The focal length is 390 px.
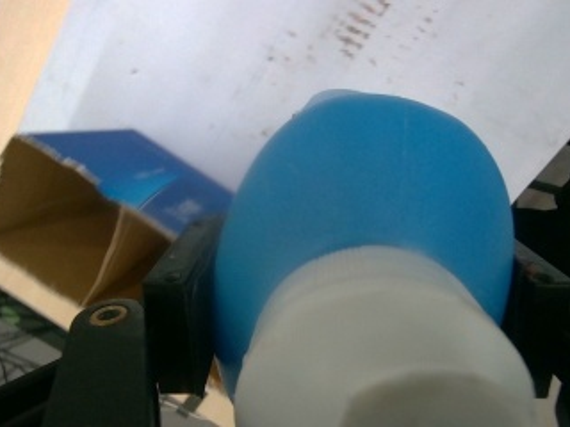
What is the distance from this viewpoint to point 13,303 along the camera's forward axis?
1.34m

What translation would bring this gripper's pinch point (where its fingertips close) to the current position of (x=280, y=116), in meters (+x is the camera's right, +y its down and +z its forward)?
(-0.018, -0.110, 0.298)

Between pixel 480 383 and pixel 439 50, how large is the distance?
0.39m

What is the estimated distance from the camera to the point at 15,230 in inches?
13.32

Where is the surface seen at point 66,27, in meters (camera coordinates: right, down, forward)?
(-0.233, -0.199, 0.418)

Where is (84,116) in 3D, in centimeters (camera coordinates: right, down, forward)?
(-22.6, -10.9, 44.2)

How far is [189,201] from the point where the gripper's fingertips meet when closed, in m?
0.26

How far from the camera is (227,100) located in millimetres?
414

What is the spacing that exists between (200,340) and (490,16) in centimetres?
41.0

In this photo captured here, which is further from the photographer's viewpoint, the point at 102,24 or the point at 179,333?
the point at 102,24

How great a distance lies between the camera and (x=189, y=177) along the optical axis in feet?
1.33

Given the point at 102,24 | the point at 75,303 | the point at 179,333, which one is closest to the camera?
the point at 179,333

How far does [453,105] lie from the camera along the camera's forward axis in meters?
0.38

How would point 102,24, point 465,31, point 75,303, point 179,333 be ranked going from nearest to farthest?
point 179,333 → point 75,303 → point 465,31 → point 102,24

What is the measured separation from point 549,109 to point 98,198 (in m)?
0.49

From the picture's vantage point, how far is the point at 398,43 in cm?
37.5

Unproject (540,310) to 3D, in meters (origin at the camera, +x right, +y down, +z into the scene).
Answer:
(0.050, 0.019, 0.073)

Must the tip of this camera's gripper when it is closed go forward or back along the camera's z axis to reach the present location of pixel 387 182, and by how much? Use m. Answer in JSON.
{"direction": "back", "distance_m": 0.040}

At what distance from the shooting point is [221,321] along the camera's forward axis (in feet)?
0.27

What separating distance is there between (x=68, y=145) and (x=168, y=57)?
0.16 meters

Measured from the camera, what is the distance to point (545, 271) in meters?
0.08

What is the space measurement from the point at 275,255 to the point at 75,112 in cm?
45.1

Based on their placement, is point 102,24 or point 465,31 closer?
point 465,31

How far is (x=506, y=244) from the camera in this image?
0.08 m

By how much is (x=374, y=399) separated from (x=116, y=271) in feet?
1.08

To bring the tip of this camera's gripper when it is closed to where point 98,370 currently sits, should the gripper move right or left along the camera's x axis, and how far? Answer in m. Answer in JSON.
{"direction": "left", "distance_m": 0.041}

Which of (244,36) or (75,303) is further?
(244,36)
